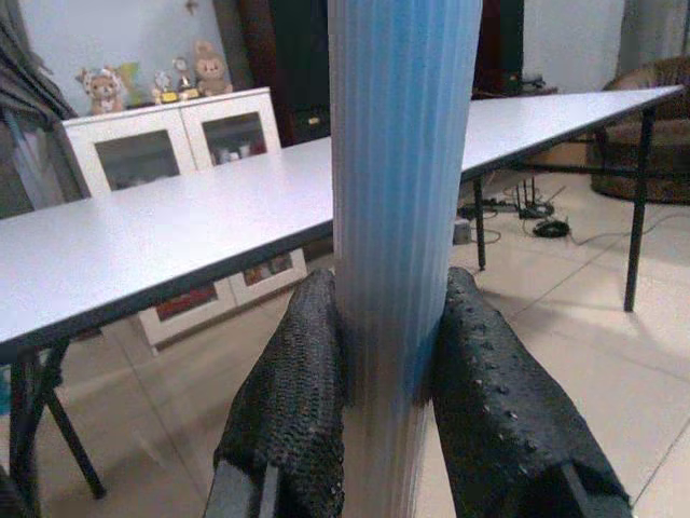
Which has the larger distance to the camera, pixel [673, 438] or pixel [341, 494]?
pixel [673, 438]
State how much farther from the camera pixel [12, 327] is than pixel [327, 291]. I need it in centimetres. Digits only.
32.9
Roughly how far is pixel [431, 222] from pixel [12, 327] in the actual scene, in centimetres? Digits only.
48.5
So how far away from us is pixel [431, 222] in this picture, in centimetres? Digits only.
6.8
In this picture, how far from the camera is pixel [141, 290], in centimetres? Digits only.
45.6
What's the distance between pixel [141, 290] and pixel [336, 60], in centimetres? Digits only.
44.9
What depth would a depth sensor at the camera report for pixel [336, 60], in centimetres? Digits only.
6.5
